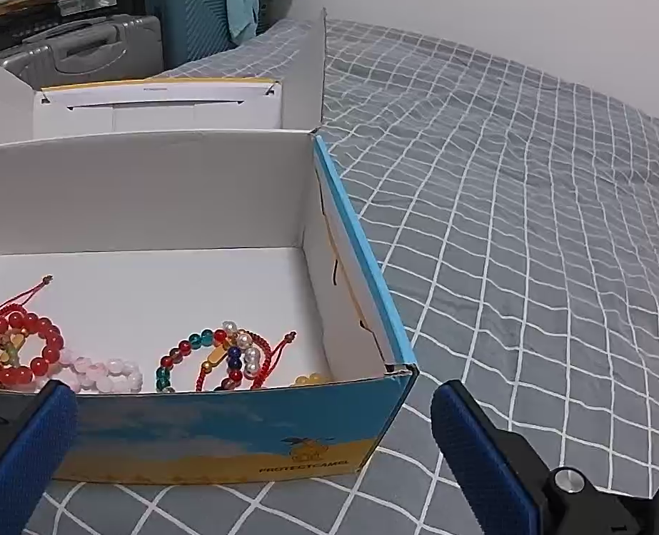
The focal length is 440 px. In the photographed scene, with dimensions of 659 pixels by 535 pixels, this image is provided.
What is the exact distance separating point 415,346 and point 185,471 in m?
0.198

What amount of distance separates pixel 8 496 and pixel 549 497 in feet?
0.344

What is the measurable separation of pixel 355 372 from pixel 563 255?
370 mm

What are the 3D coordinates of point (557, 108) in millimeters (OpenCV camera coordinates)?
(566, -374, 914)

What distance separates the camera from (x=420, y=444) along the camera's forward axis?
0.913ft

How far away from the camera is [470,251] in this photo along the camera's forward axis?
1.503 feet

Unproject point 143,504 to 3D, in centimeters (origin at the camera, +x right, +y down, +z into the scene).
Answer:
(-10.6, 14.3, 21.7)

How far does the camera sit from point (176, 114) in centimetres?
52.6

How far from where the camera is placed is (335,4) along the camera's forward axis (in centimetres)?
117.7

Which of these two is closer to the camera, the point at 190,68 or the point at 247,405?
the point at 247,405

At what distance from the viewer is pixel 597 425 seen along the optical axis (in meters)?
0.300

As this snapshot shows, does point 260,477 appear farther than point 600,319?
No

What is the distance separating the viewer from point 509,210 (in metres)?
0.563

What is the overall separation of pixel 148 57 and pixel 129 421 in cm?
95.2

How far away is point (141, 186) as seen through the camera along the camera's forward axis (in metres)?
0.342

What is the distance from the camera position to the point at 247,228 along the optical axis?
39.5 centimetres

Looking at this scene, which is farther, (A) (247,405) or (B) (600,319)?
(B) (600,319)
